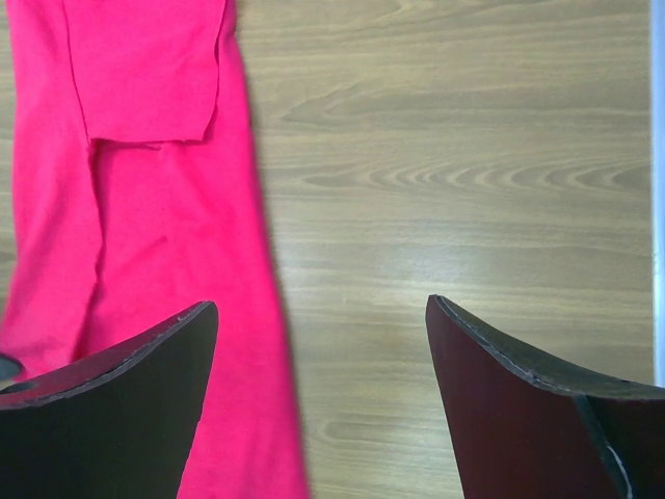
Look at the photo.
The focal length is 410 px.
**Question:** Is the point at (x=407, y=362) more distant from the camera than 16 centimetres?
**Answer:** Yes

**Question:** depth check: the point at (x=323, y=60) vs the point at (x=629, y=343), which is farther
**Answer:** The point at (x=323, y=60).

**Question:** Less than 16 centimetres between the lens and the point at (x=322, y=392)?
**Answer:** No

